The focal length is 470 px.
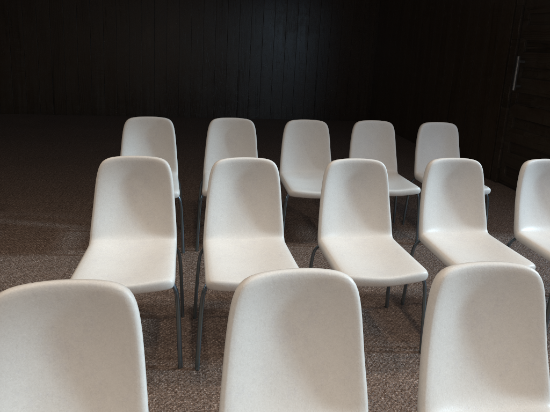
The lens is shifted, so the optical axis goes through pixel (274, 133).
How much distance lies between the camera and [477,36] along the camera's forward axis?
19.4ft

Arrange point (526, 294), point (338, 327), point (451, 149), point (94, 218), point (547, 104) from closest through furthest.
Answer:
point (338, 327) < point (526, 294) < point (94, 218) < point (451, 149) < point (547, 104)

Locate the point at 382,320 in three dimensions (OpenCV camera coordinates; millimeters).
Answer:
(607, 1061, 2665)

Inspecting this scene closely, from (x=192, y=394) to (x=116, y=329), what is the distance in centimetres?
103

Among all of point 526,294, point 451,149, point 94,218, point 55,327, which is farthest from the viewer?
point 451,149

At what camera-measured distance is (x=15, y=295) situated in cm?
117

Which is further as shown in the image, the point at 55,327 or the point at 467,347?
the point at 467,347

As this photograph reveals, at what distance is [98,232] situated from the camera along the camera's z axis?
2398 mm

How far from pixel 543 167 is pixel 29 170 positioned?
4.80 m

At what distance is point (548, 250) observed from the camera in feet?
8.45

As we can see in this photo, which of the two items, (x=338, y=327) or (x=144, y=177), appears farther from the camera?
(x=144, y=177)

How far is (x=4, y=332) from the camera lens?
1173 mm

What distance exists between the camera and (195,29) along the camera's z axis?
27.5 feet

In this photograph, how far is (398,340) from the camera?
249 centimetres

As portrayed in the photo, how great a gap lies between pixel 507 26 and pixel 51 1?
22.8ft

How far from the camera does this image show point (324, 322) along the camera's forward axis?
1366mm

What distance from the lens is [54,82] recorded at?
8.15m

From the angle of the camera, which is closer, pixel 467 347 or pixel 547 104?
pixel 467 347

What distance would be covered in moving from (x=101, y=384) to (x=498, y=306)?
1.18 m

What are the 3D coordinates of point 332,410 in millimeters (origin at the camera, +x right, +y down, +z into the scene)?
(165, 798, 1355)

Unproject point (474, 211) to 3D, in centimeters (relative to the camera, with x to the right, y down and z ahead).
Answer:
(119, 46, 280)

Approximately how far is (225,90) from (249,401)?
7608 millimetres

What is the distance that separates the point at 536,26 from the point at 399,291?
350cm
